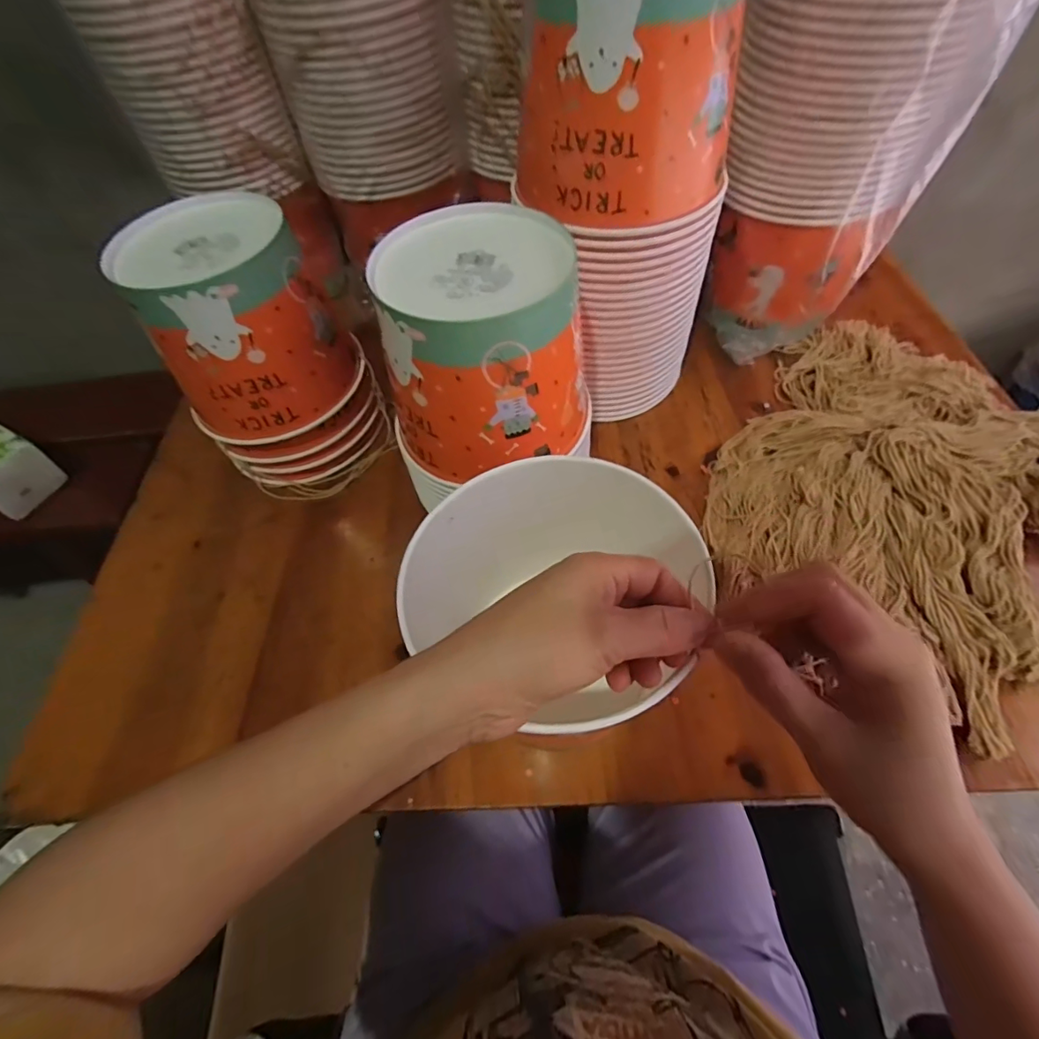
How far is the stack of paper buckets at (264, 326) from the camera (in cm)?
45.4
